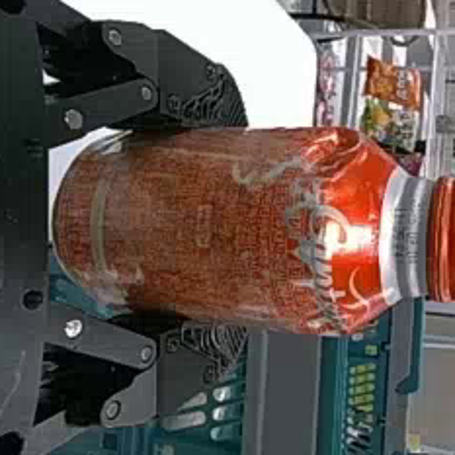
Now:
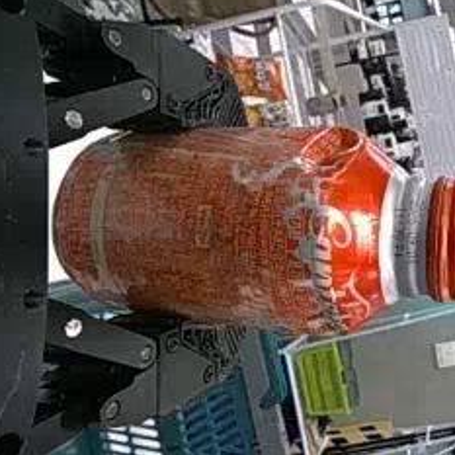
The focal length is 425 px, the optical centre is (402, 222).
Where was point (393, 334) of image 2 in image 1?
[447, 354]
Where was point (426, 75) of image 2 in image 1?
out of view
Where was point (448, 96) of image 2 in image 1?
out of view
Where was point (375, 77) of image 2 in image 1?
out of view
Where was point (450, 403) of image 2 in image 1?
out of view
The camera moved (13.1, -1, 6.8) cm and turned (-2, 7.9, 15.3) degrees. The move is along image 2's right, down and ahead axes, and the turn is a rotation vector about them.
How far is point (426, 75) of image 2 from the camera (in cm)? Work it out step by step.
Match in image 1: out of view, so can't triangulate
Estimated depth ≈ 147.3 cm
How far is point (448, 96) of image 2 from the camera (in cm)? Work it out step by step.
Match in image 1: out of view, so can't triangulate
Estimated depth ≈ 146.3 cm
